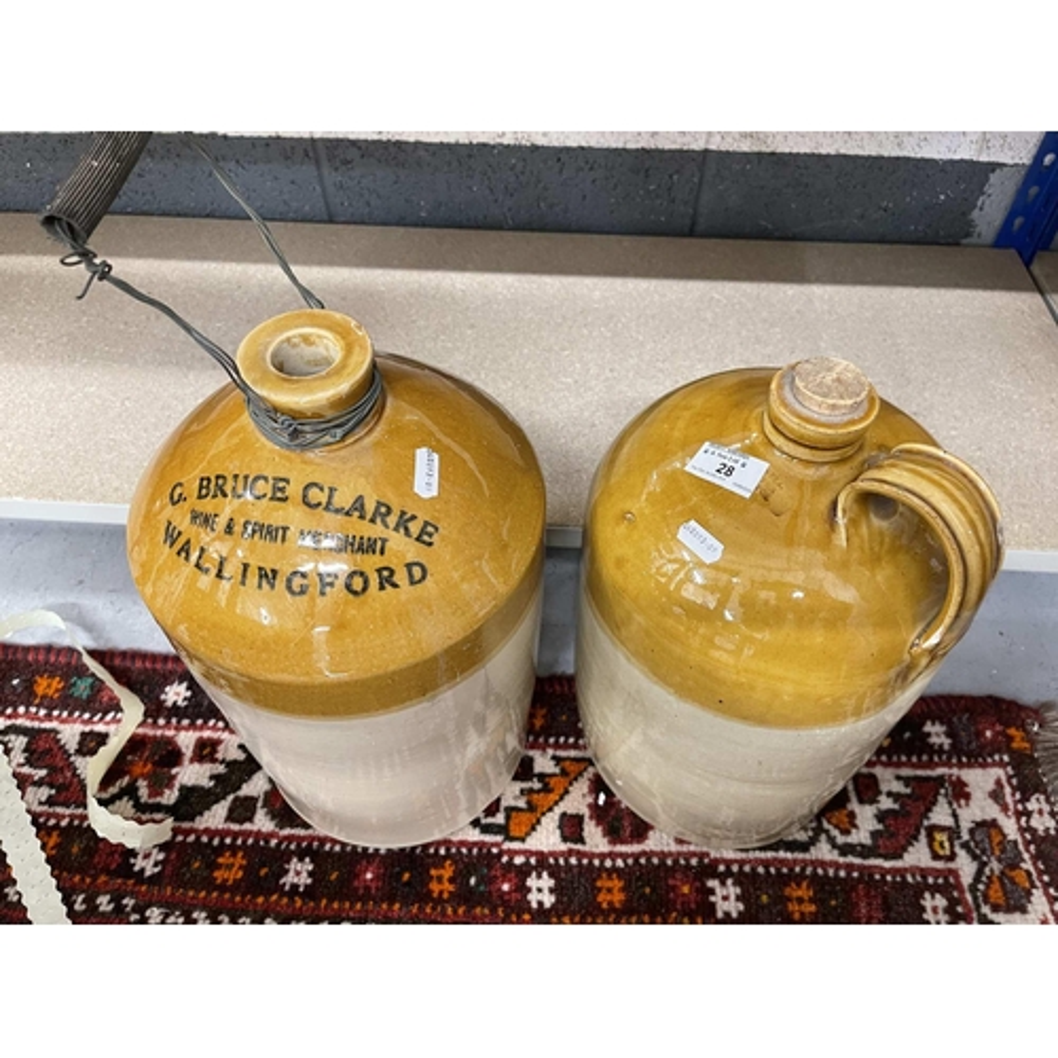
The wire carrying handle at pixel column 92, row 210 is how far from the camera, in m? 0.746 m
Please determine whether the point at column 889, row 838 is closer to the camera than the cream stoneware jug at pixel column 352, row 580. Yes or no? no
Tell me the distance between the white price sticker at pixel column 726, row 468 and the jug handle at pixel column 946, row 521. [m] 0.130 m
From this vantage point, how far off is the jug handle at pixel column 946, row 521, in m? 0.793 m
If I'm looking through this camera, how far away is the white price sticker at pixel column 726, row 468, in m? 0.854 m
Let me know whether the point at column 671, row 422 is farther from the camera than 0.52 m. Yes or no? yes
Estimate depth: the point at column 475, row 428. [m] 0.877 m
